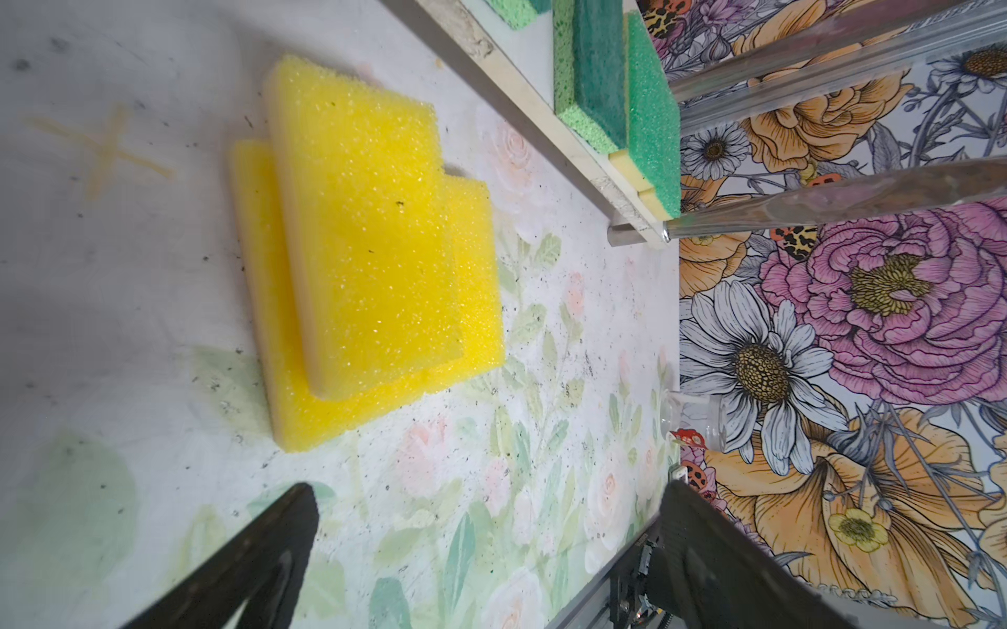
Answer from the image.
Horizontal move in the image needed to bring the green sponge seen at (x=589, y=49) to the yellow sponge seen at (x=354, y=138): left.
toward the green sponge seen at (x=589, y=49), the camera-relative depth direction for the yellow sponge seen at (x=354, y=138): farther
